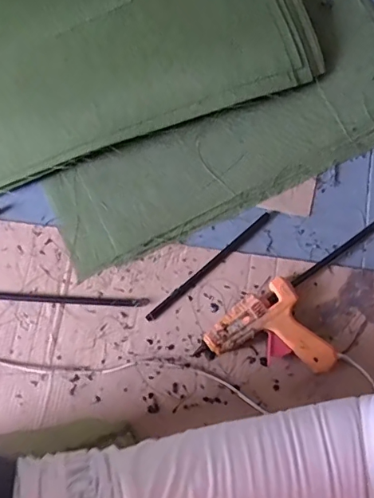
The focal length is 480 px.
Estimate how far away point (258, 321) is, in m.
0.726
